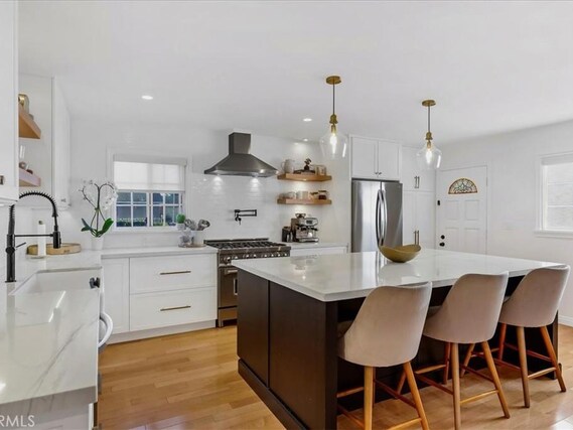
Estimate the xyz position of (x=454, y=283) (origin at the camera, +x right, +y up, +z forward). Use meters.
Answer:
(0.99, -0.40, 2.07)

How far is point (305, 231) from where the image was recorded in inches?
195

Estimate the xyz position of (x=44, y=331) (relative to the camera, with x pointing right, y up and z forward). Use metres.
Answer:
(-0.74, -0.36, 1.06)

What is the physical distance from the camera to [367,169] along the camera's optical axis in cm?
499

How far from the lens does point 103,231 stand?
3.74m

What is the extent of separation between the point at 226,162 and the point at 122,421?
2947 mm

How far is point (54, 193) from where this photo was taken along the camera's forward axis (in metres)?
2.72

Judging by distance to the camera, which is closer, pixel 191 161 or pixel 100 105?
pixel 100 105

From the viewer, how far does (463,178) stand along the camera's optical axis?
17.6 ft

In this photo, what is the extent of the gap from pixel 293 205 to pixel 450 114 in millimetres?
2368

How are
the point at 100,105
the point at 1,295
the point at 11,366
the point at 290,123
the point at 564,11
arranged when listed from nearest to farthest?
the point at 11,366 < the point at 1,295 < the point at 564,11 < the point at 100,105 < the point at 290,123

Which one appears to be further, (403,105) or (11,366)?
(403,105)

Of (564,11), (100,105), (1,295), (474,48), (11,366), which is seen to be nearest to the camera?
(11,366)

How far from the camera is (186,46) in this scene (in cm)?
228

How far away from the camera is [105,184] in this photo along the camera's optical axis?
403 cm

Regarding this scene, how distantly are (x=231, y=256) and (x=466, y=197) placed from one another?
12.1 feet

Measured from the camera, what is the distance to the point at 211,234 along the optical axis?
15.1ft

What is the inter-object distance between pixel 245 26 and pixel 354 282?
162cm

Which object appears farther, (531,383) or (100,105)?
(100,105)

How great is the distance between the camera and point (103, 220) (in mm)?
4022

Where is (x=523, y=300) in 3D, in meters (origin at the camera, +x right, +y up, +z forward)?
(1.57, -0.57, 2.33)

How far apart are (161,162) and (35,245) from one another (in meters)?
1.67

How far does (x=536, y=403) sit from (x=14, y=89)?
359 centimetres
